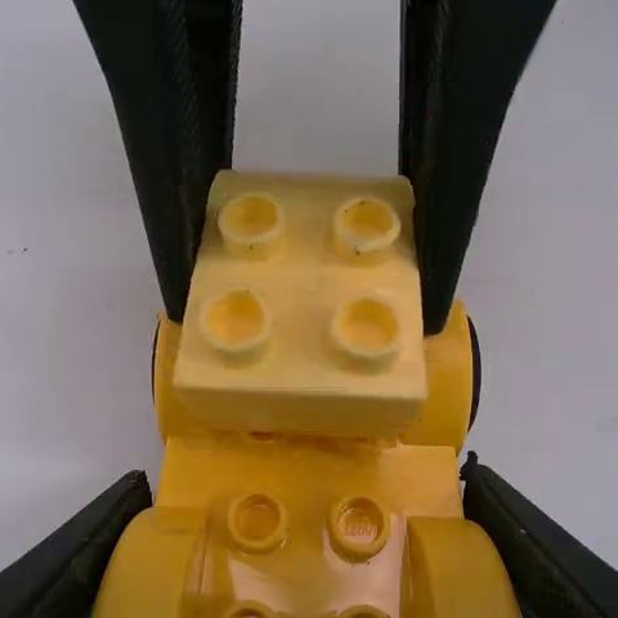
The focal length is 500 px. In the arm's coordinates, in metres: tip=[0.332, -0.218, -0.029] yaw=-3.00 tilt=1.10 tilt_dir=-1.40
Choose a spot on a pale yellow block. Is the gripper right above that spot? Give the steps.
Pale yellow block: at (263, 366)
Where the gripper would land: (307, 496)
Offset right in the picture ≈ -0.003 m
Offset up in the picture ≈ 0.005 m
Picture right, in the arm's axes = (cos(yaw), sin(yaw)) = (cos(-3.00), sin(-3.00)) = (-0.990, -0.141)
Picture up, in the arm's axes = (-sin(yaw), cos(yaw)) = (0.141, -0.990)
Move = offset right * picture right + offset up * picture up = -0.003 * (-0.990, -0.141) + 0.005 * (0.141, -0.990) = (0.004, -0.005) m
Target = tip + move = (0.332, -0.218) + (0.004, -0.005) = (0.336, -0.223) m
Distance to move = sqrt(0.004^2 + (-0.005)^2) = 0.006 m
Lined up (within 0.02 m)? 0.006 < 0.02, so yes
